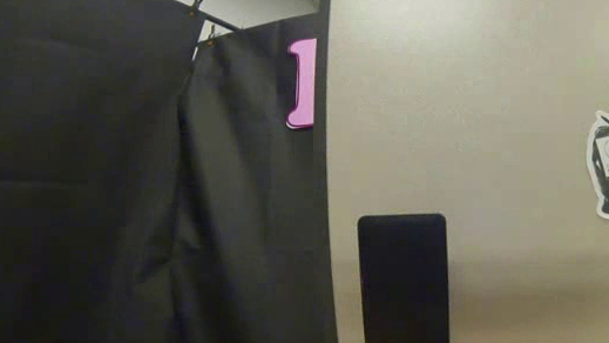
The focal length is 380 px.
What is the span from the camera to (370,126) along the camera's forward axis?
179 millimetres

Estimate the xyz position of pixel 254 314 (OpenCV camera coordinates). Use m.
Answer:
(-0.159, 0.439, 1.001)

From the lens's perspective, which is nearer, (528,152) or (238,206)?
(528,152)

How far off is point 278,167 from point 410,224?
0.984 meters

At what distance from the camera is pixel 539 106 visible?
15.0 centimetres

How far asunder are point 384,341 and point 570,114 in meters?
0.139

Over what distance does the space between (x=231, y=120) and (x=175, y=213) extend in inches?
14.68

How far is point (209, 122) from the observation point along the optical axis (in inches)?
48.82

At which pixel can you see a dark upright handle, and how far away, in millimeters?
(403, 335), 116 millimeters

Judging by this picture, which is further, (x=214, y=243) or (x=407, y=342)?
(x=214, y=243)

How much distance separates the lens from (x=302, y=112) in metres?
1.122

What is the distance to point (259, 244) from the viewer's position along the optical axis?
105.2 cm

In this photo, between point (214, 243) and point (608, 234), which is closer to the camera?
point (608, 234)

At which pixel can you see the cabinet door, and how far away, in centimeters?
(548, 147), 14.5 centimeters

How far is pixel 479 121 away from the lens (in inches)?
6.29

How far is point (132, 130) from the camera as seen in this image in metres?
1.135

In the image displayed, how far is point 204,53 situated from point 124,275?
890mm

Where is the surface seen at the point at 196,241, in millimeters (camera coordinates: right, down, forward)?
(-337, 226, 1129)

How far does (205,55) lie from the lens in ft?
4.389
